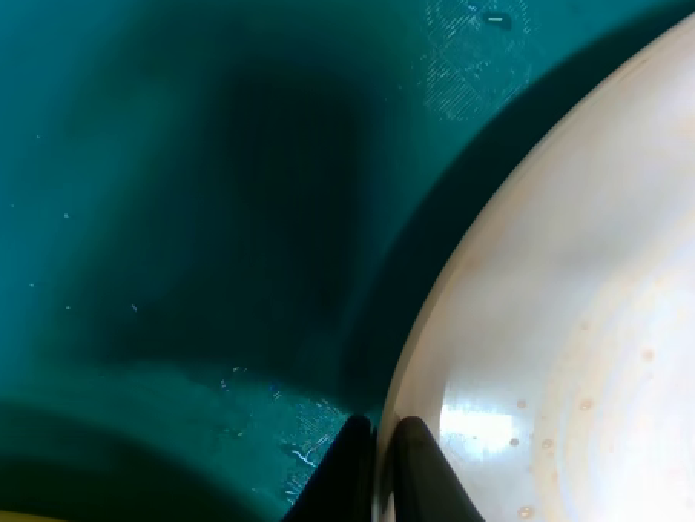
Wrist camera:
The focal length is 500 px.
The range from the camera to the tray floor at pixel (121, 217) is 9 cm.
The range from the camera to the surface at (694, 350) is 10 cm.
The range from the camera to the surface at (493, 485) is 10 cm.
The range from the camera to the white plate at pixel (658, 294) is 9 cm.
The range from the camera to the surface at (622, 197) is 9 cm.
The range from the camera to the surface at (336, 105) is 8 cm.
